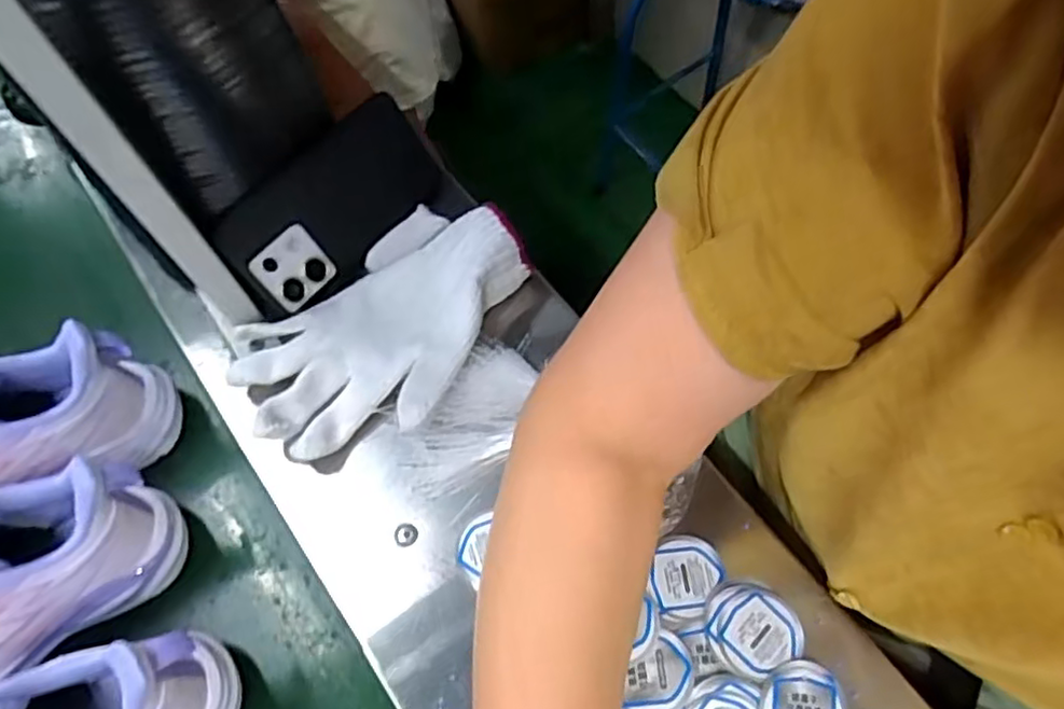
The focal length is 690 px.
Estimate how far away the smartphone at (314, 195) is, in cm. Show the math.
Edge pixels: (241, 285), (421, 138)
Actual span parallel to the image plane ≈ 16.5 cm
Apparent span = √((421 − 241)² + (285 − 138)²) = 232 px
Depth = focal length × actual span ÷ apparent span = 690 × 16.5 ÷ 232 = 49.1 cm
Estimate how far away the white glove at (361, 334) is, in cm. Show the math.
Edge pixels: (257, 411), (530, 273)
Actual span parallel to the image plane ≈ 20.6 cm
Apparent span = √((530 − 257)² + (411 − 273)²) = 306 px
Depth = focal length × actual span ÷ apparent span = 690 × 20.6 ÷ 306 = 46.5 cm
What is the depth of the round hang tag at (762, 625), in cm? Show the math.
Edge pixels: (709, 631), (803, 631)
Actual span parallel to the image plane ≈ 5.3 cm
Apparent span = 803 − 709 = 94 px
Depth = focal length × actual span ÷ apparent span = 690 × 5.3 ÷ 94 = 38.9 cm
